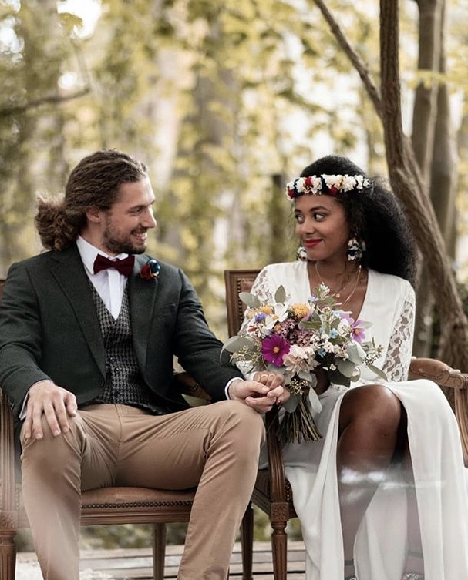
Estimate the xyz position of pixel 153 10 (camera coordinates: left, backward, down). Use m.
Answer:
(0.83, -10.92, -2.90)

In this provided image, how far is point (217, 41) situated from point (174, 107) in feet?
11.4

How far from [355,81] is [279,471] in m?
6.84

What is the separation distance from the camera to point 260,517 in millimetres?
6820

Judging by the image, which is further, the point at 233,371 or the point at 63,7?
the point at 63,7

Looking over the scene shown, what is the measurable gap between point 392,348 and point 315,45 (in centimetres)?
285

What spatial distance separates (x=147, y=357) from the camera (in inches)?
144

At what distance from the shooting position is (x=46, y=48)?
8.43 meters

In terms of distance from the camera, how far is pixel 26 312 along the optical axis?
3.54m

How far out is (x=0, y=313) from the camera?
11.7 ft

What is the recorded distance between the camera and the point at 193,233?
9.54 meters

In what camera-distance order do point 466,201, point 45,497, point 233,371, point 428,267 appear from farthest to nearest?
point 466,201 > point 428,267 > point 233,371 > point 45,497

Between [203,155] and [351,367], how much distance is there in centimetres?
661

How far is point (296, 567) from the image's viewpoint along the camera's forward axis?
4.51m

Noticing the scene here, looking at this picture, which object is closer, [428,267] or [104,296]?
[104,296]

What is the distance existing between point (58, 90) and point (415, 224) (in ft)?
15.5

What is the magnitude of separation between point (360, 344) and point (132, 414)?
31.3 inches

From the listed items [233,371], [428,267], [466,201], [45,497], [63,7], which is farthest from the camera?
[466,201]

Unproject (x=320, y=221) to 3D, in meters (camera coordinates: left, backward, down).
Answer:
(-0.32, -3.85, -0.25)

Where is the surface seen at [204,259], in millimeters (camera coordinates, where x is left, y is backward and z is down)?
(262, -9351, -275)

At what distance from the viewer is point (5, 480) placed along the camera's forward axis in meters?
3.27

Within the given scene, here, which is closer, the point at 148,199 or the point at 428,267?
the point at 148,199

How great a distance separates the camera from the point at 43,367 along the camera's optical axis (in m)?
3.53
